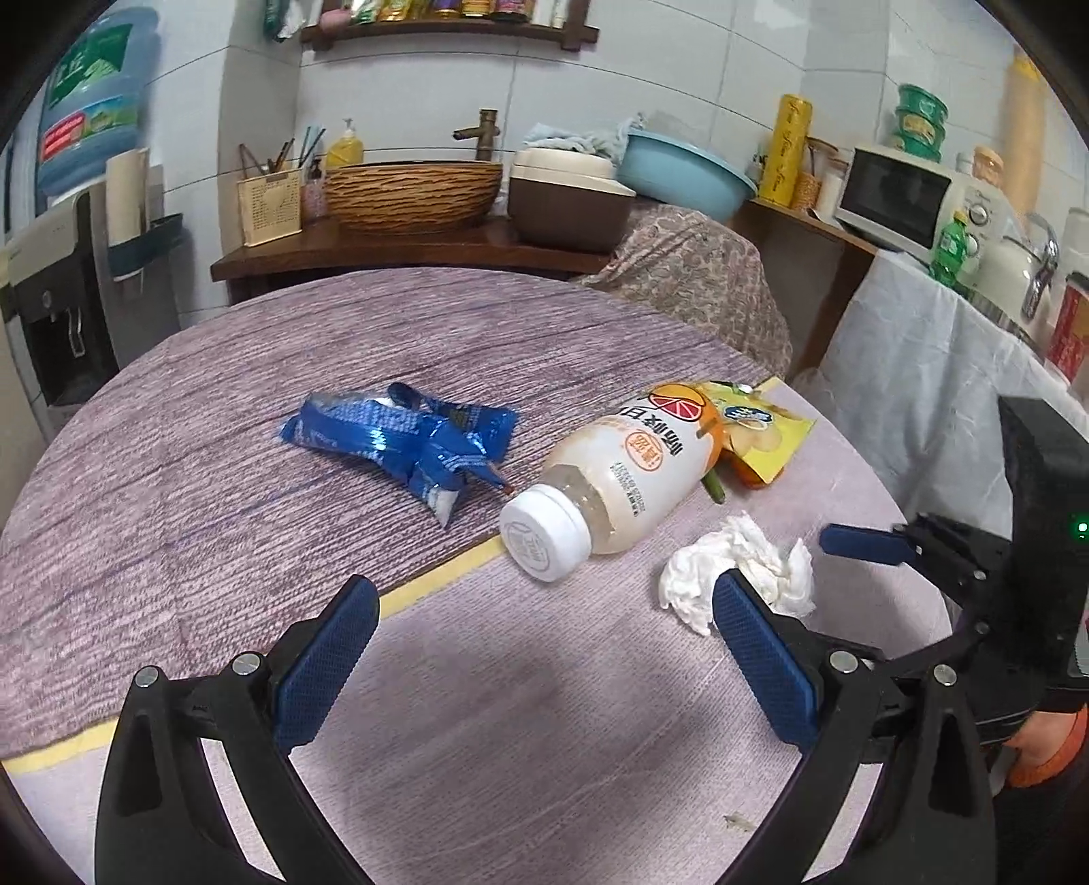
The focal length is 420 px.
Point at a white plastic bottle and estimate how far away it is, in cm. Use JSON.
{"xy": [610, 483], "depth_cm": 16.9}
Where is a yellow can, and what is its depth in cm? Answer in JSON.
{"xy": [776, 182], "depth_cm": 81.8}
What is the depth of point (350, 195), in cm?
58.7
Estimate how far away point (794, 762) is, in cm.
12.6
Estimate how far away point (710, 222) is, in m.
0.683
